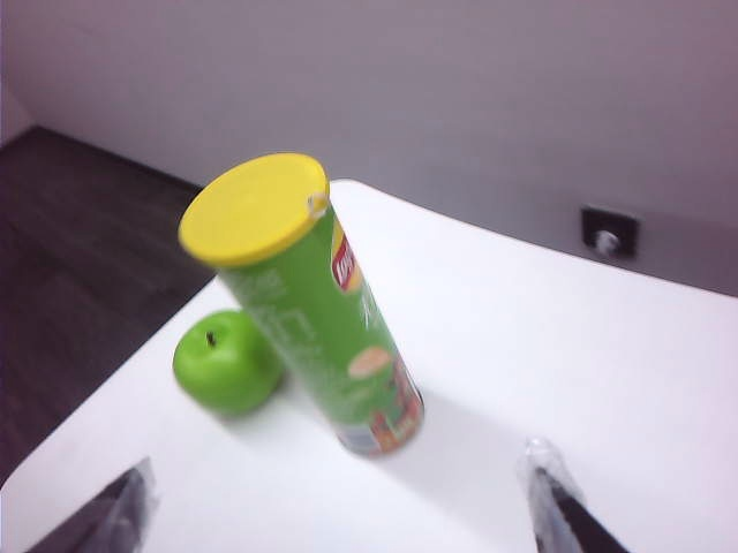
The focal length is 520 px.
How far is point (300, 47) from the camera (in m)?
1.009
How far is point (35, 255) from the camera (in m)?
1.950
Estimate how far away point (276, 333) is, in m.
0.267
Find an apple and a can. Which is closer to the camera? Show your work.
Apple: at (226, 365), depth ≈ 37.4 cm
Can: at (262, 224), depth ≈ 22.7 cm
Compare the depths: 22.7 < 37.4
Answer: can
